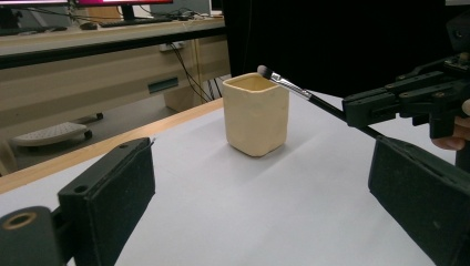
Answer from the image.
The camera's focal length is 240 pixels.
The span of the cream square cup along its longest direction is 5 inches.
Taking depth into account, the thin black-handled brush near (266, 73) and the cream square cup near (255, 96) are 4 inches apart.
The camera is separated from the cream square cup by 13 inches.
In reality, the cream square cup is 4 inches wide.
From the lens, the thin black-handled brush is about 8 inches away.
